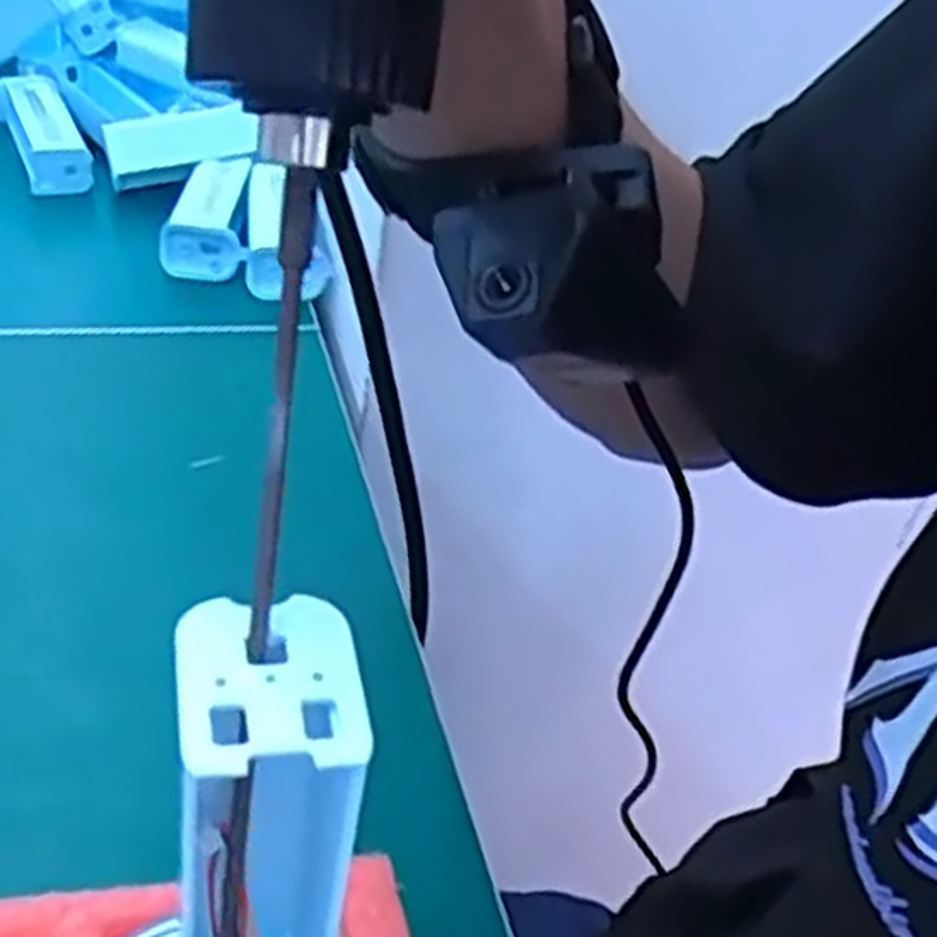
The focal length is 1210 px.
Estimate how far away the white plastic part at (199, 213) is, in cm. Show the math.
Endpoints: (212, 159), (211, 283)
Physical span: about 6.3 cm
Span in the image = sqrt((212 - 211)^2 + (283 - 159)^2) = 124 px
Depth = focal length * physical span / span in the image = 1210 * 6.3 / 124 = 61.5 cm
